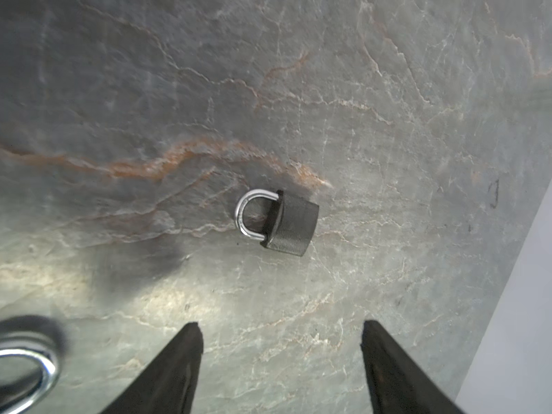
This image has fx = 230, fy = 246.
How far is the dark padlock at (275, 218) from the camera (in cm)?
11.7
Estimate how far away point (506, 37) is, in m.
0.235
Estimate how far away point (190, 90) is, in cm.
10.3
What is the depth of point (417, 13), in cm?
16.4
